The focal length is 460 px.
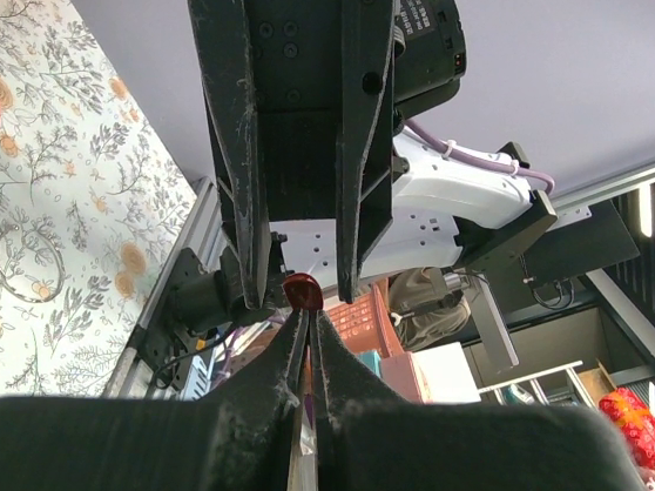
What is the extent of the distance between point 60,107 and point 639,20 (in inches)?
30.53

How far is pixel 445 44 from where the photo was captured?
0.842 ft

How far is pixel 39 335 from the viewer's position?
1.133 feet

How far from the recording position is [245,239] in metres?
0.152

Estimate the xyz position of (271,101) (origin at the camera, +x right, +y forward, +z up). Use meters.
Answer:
(-0.023, 0.193, 0.060)

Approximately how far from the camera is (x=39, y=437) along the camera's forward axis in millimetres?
32

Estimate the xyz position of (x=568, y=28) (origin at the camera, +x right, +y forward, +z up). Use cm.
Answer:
(34.9, 67.6, 31.3)

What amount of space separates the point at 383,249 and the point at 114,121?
0.372 meters

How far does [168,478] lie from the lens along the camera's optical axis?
30 millimetres

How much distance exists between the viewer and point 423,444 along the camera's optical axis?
0.106 feet

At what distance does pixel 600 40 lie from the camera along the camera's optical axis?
0.686 meters

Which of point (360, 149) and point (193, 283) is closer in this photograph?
point (360, 149)

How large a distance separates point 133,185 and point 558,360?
4.421m

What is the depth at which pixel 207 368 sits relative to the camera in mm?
560

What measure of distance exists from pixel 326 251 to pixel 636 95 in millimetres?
597

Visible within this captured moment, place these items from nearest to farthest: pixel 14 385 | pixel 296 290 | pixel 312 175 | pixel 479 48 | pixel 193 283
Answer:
pixel 296 290 < pixel 312 175 < pixel 14 385 < pixel 193 283 < pixel 479 48

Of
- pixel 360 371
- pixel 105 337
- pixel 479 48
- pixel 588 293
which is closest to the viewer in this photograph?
pixel 360 371

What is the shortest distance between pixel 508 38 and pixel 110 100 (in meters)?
0.563

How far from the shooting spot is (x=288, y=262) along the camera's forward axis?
0.492 meters

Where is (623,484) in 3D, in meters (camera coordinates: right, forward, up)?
(0.020, 0.031, -0.016)

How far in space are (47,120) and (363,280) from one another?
37.5 centimetres

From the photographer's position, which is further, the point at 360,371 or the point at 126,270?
the point at 126,270

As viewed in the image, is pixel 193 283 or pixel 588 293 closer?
pixel 193 283
